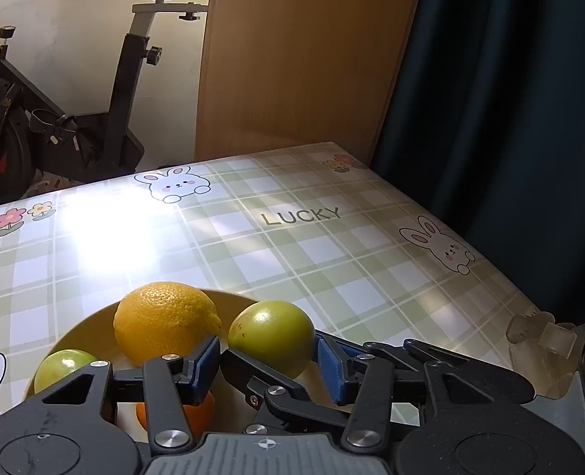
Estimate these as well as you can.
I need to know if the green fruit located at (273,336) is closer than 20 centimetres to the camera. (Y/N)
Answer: Y
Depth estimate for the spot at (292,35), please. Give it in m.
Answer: Looks like 0.418 metres.
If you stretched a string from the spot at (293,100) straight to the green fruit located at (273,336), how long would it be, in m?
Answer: Roughly 0.436 metres.
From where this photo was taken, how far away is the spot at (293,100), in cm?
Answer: I'd estimate 48.7 centimetres.
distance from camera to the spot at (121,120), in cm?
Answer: Roughly 75.8 centimetres from the viewpoint.
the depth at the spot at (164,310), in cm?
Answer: The depth is 14.8 centimetres.
